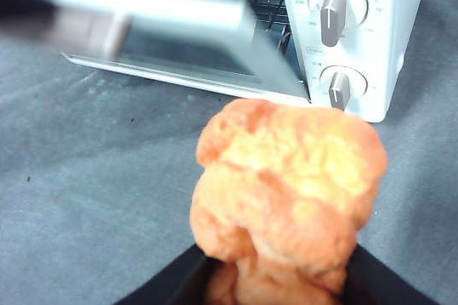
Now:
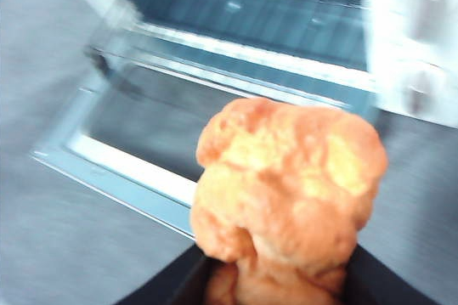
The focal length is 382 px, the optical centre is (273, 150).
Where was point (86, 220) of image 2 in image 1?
[31, 235]
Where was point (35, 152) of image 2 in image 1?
out of view
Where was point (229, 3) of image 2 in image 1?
hidden
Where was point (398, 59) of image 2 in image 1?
[321, 65]
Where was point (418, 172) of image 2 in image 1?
hidden
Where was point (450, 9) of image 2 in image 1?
[356, 20]
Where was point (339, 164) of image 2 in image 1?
moved
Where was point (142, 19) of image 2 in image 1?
hidden
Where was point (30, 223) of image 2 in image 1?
out of view
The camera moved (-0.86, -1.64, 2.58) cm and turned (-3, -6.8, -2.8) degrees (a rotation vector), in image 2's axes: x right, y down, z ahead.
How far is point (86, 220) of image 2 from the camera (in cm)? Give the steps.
In image 1: (31, 235)
Lens distortion: small
Corrected for the turn = (31, 235) rotated by (3, 6.8, 2.8) degrees = (89, 200)
Parallax in y = 200 - 220 = -20 px
Pixels from centre = 200 - 150 = 50 px
Depth = (focal length * move down - pixels from centre * move ahead) / parallax = (382 * (-1.64) - 50 * 2.58) / (-20) = (-626.48 - 129) / (-20) = -755.48 / (-20) = 37.8 cm
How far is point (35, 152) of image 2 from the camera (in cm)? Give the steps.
In image 1: out of view, so can't triangulate
Depth by eye: about 43.4 cm
